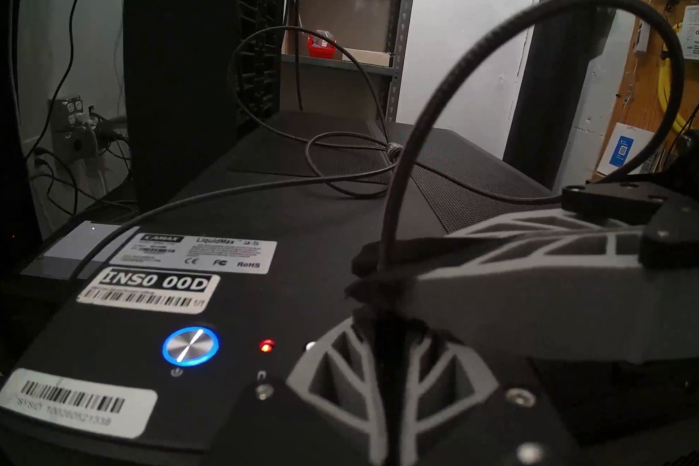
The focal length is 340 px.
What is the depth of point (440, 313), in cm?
8.4
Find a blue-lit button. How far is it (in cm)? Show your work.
Pixel: (191, 345)
Endpoints: (163, 356), (218, 337)
Size in pixels = √((218 - 163)² + (356 - 337)²) = 58 px
Actual size ≈ 1.8 cm
Depth = focal length · actual size / size in pixels = 340 · 1.8 / 58 = 10.6 cm
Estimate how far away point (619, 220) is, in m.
0.099
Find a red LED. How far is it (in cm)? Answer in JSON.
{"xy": [266, 345], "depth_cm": 11.2}
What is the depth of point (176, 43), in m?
0.349
